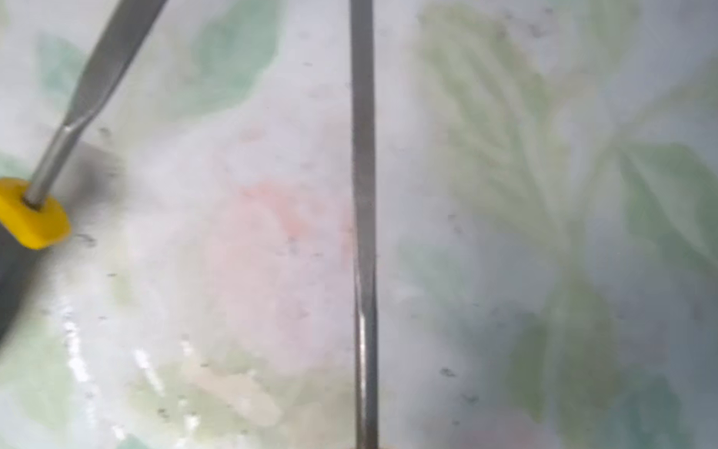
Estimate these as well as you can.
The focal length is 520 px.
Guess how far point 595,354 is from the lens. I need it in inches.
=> 5.1 in
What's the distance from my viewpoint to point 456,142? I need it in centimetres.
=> 12.8 cm
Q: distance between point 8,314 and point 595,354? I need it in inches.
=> 5.8 in
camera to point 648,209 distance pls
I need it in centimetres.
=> 12.8 cm
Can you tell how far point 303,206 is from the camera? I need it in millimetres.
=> 130 mm
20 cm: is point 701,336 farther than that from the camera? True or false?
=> False
